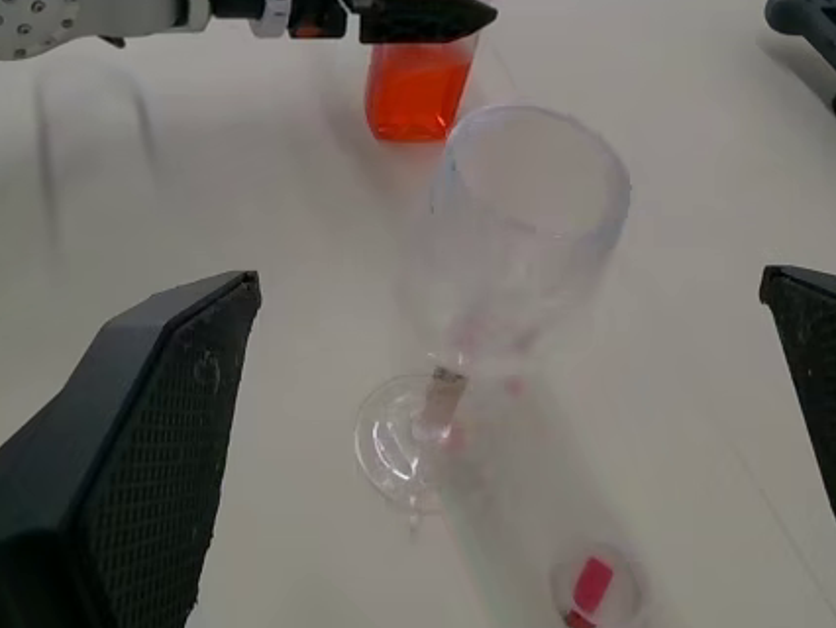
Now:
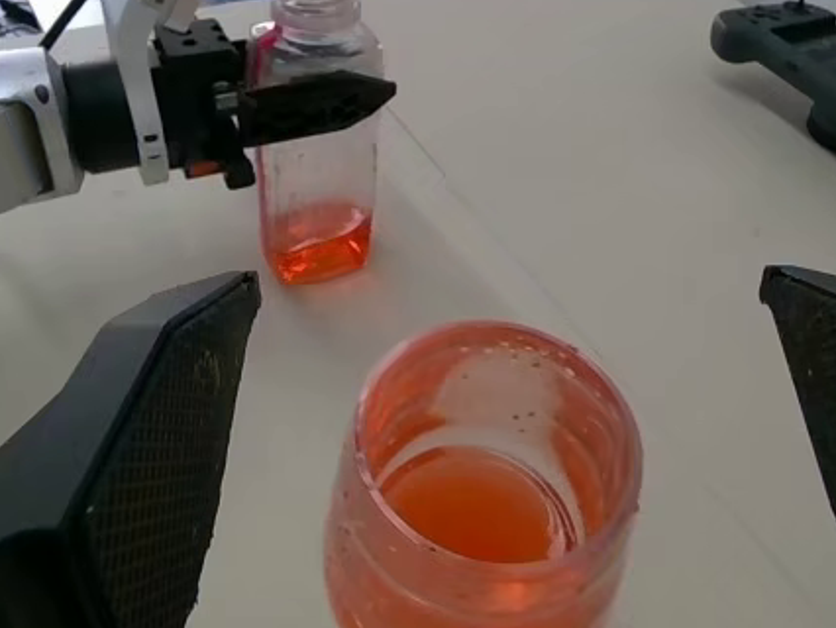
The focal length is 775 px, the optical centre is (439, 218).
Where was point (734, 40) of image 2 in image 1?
[786, 12]
